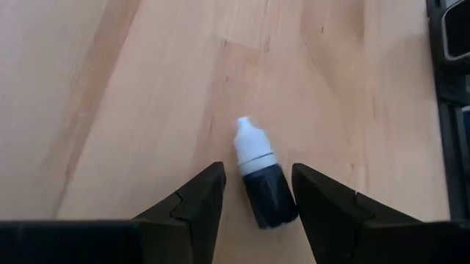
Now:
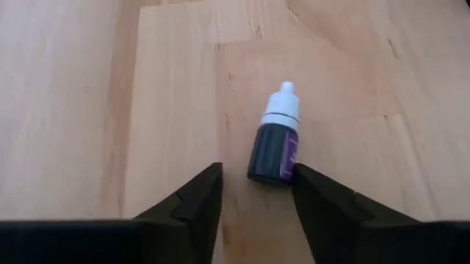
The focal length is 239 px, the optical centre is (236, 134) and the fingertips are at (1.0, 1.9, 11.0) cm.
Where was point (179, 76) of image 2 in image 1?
[173, 57]
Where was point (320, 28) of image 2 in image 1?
[321, 65]
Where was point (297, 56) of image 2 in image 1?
[294, 83]
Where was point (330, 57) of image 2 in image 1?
[321, 94]
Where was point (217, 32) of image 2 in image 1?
[227, 29]
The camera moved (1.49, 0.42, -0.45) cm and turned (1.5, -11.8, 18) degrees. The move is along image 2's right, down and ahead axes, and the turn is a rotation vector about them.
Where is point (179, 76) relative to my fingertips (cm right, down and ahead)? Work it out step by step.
Match in image 1: (173, 57)
Lens distortion: small
With the camera's turn undone = (173, 57) rotated by (-1.5, 11.8, -18) degrees = (205, 81)
Shift in x = 205 - 179 = 26 px
Pixels from centre = 205 - 236 = -31 px
Depth = (focal length × move right - pixels from centre × move ahead) / shift = (239 × 1.49 - (-31) × (-0.45)) / 26 = (356.11 - 13.95) / 26 = 342.16 / 26 = 13.2 cm
Right of the camera = (x - centre x) × depth / focal length = (179 - 236) × 13.2 / 239 = -3.1 cm
Down from the camera = (y - centre y) × depth / focal length = (76 - 134) × 13.2 / 239 = -3.2 cm
From the fingertips = (right, down, depth) - fingertips = (-3.1, -3.2, 13.2) - (1.0, 1.9, 11.0) = (-4.1, -5.1, 2.2) cm
Between the fingers? no
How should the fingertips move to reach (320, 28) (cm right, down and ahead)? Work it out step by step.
Match in image 1: (321, 65)
Lens distortion: small
With the camera's turn undone = (321, 65) rotated by (-1.5, 11.8, -18) degrees = (352, 33)
Shift in x = 352 - 320 = 32 px
Pixels from centre = 352 - 236 = 116 px
Depth = (focal length × move right - pixels from centre × move ahead) / shift = (239 × 1.49 - 116 × (-0.45)) / 32 = (356.11 - (-52.2)) / 32 = 408.31 / 32 = 12.8 cm
Right of the camera = (x - centre x) × depth / focal length = (320 - 236) × 12.8 / 239 = 4.5 cm
Down from the camera = (y - centre y) × depth / focal length = (28 - 134) × 12.8 / 239 = -5.7 cm
From the fingertips = (right, down, depth) - fingertips = (4.5, -5.7, 12.8) - (1.0, 1.9, 11.0) = (3.5, -7.6, 1.8) cm
Between the fingers? no
